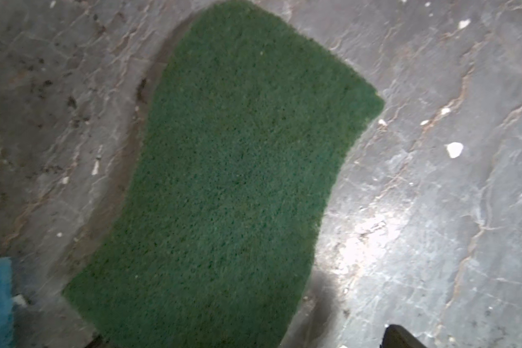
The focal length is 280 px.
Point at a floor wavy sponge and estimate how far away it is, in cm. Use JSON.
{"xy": [227, 193], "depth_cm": 11.0}
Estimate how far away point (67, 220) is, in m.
0.106
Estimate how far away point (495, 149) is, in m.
0.131
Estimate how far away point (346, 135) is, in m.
0.119
